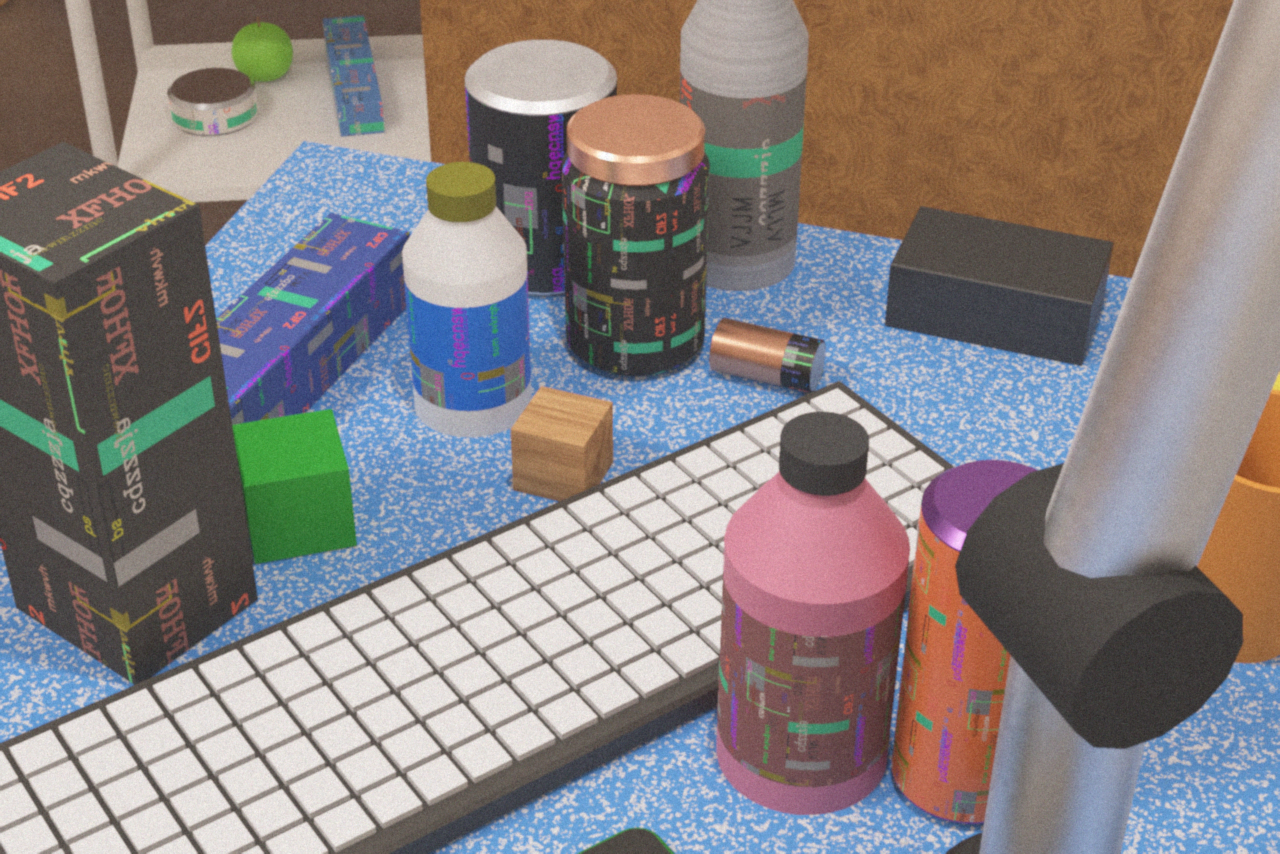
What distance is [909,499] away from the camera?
0.856 m

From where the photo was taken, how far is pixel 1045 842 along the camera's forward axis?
61.0cm

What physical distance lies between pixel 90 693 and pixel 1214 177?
0.491 meters

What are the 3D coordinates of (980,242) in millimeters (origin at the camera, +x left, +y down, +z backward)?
(-168, -91, -985)

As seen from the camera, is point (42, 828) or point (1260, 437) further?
point (1260, 437)

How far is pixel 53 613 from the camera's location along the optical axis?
802 millimetres

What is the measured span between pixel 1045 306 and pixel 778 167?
0.479 ft

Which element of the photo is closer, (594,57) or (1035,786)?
(1035,786)

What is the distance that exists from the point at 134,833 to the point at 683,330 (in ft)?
1.194

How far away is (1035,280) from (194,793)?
1.538ft

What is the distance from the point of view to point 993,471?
68.2 centimetres

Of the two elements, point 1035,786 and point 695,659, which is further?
point 695,659

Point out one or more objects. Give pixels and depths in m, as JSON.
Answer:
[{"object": "battery", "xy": [767, 355], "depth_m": 0.935}, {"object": "cube", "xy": [561, 444], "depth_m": 0.860}]

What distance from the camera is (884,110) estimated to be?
4.062 feet

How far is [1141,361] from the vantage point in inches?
20.48

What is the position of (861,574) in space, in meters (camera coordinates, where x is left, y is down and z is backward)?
(-0.075, 0.050, -0.674)

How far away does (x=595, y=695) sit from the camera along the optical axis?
2.495ft

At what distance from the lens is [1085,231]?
1244 millimetres
